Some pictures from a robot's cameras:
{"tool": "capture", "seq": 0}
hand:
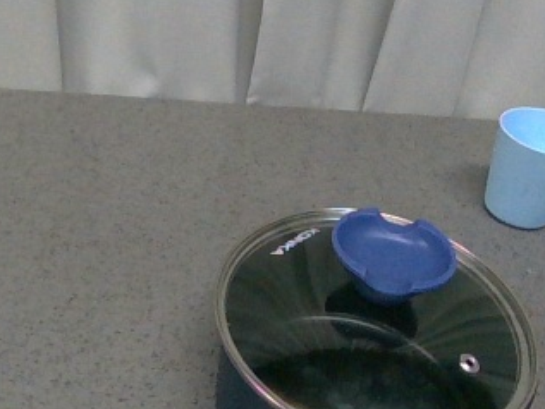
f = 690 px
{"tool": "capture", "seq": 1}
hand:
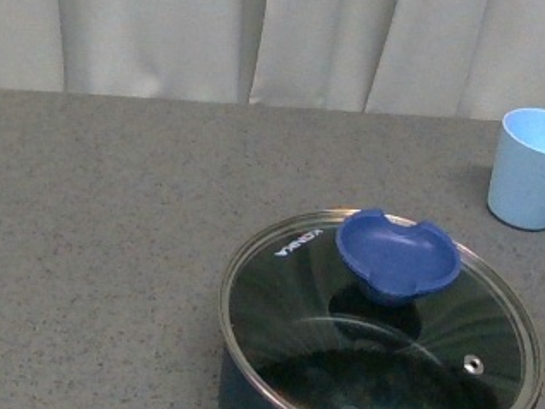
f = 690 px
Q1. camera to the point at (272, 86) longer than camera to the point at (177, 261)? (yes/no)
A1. yes

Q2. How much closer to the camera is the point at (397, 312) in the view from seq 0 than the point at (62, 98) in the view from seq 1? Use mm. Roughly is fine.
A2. 314 mm

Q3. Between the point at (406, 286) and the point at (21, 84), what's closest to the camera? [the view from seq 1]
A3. the point at (406, 286)

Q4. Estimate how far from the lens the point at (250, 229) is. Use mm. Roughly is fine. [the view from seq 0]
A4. 561 mm

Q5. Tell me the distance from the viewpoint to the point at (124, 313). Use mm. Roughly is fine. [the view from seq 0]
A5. 468 mm

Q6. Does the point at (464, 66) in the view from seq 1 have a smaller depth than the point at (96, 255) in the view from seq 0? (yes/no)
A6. no

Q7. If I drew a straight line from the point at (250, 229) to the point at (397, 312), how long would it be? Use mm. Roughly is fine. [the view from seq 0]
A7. 201 mm

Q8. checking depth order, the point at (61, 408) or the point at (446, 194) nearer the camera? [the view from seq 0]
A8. the point at (61, 408)

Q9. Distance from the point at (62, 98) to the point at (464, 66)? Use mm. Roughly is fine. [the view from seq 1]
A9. 417 mm

